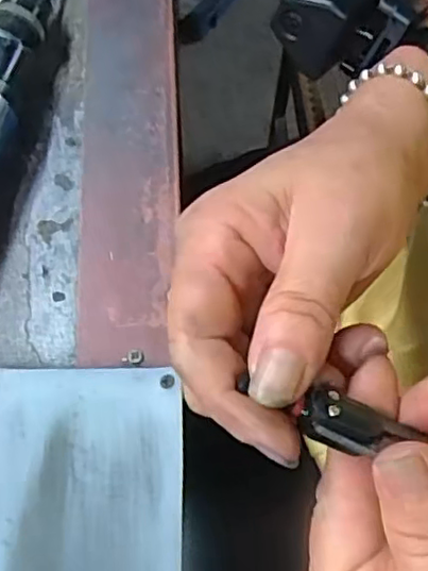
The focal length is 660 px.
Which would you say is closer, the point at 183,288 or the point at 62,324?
the point at 183,288

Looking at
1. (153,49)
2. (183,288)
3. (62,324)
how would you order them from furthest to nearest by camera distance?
1. (153,49)
2. (62,324)
3. (183,288)

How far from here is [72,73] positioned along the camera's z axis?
0.371 m

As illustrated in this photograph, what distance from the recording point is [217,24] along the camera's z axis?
1172mm

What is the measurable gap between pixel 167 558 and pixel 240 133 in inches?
39.08

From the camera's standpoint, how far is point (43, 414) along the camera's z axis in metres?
0.284

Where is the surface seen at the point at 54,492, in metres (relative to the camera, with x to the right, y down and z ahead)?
(-0.065, 0.085, 0.273)

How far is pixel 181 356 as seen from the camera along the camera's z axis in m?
0.192

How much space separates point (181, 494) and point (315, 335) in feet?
0.409

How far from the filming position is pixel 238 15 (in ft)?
3.872

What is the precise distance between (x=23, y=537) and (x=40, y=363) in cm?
7.5

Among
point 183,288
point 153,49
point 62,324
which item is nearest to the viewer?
point 183,288

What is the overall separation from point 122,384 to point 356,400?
125 mm

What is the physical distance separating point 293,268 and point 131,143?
0.181m

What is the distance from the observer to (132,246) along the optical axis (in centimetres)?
32.5

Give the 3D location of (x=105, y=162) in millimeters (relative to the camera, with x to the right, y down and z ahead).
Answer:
(-55, -63, 344)

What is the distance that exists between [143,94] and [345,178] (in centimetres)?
18.9

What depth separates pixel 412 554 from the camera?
0.178 m

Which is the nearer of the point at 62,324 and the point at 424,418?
the point at 424,418

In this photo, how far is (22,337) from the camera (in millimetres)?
309

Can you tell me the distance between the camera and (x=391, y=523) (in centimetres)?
18.1

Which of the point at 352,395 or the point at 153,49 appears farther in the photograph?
the point at 153,49

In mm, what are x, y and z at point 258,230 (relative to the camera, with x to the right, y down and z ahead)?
(14, -17, 203)
